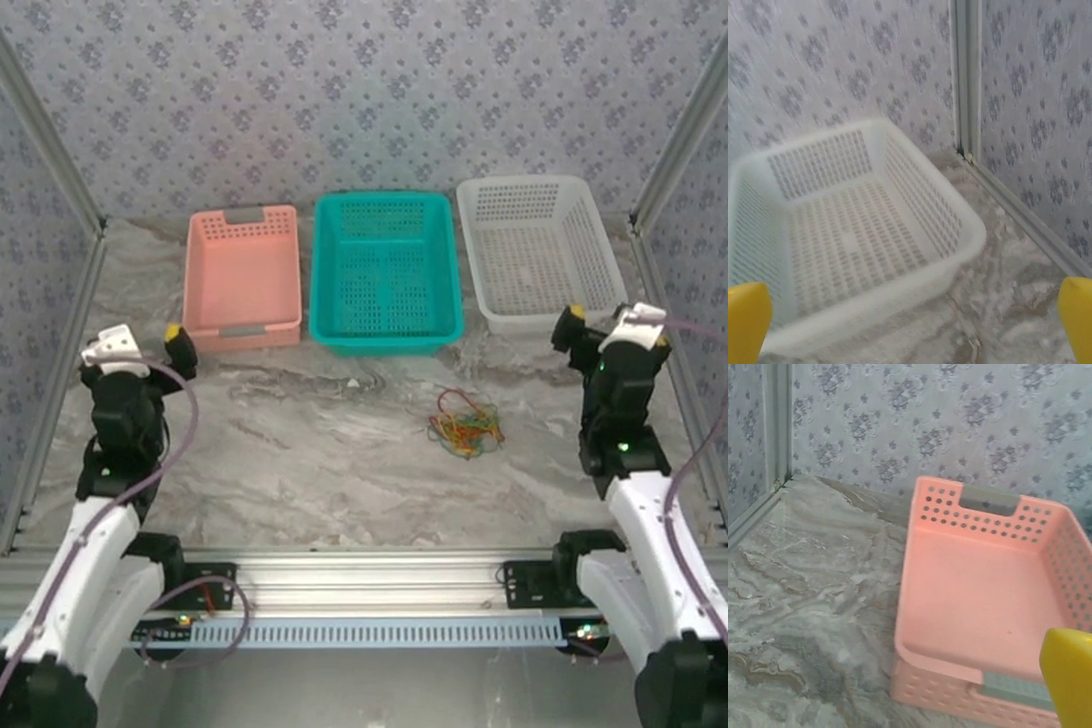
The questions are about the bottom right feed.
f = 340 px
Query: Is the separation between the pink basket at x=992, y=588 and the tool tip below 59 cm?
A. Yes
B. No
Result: A. Yes
